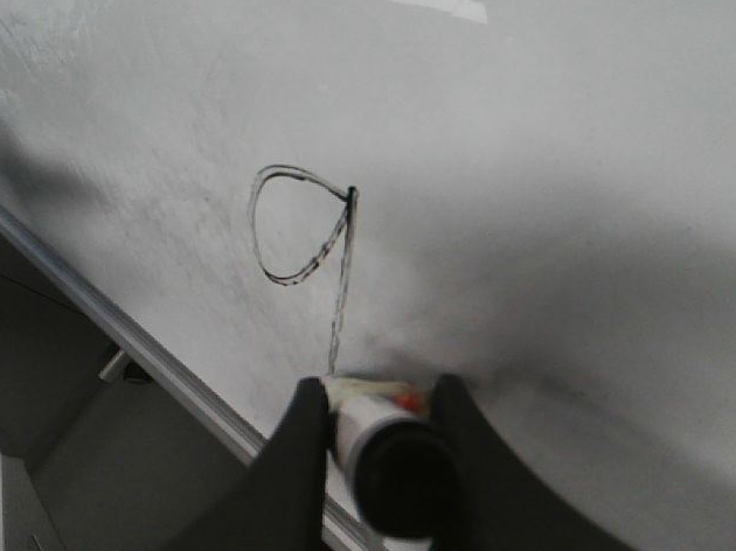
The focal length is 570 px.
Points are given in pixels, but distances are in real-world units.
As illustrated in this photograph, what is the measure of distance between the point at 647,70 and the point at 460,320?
78 millimetres

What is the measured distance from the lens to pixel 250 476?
80 mm

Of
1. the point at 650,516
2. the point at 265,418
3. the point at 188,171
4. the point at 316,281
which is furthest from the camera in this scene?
the point at 265,418

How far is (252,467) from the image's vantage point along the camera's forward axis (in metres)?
0.08

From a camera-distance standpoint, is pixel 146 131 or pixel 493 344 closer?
pixel 493 344

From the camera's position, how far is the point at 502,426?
16.6cm

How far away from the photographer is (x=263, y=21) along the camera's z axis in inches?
6.66

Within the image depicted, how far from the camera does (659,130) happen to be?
114 millimetres

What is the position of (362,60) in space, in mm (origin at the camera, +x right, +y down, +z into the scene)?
(-1, -57, 152)

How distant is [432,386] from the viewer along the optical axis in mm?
178

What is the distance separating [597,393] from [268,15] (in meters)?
0.14

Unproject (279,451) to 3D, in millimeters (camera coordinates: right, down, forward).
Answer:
(-13, 26, 86)

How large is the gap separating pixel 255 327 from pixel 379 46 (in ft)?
0.40

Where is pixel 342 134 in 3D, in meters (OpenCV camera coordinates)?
(-0.007, -0.041, 0.165)

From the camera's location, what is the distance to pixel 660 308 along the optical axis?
12.6cm

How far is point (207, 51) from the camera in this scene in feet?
0.62

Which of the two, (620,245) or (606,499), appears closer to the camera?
(620,245)

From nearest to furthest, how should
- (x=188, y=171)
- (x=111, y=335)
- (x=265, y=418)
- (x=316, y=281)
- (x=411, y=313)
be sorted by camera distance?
(x=411, y=313) → (x=316, y=281) → (x=188, y=171) → (x=265, y=418) → (x=111, y=335)

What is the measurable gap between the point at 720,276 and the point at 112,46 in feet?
0.71

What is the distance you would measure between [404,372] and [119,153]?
15.6cm

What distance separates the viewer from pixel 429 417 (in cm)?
10.6

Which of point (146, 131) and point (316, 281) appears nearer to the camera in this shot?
point (316, 281)
